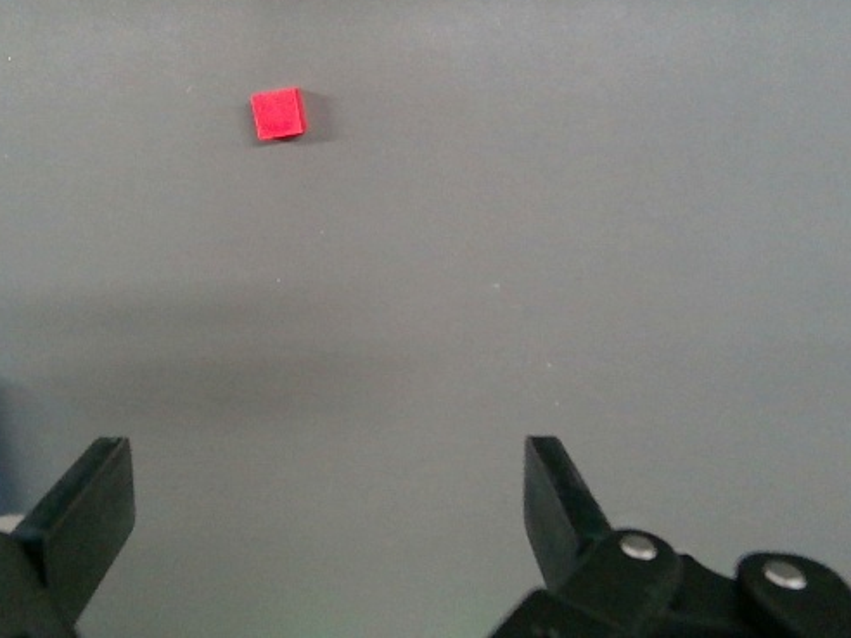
Operator: Report the depth value at the red cube. Report lengths in mm. Format: JSON
Robot: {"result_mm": 546}
Operator: width check, the red cube vs 80 mm: is it wider
Format: JSON
Robot: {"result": false}
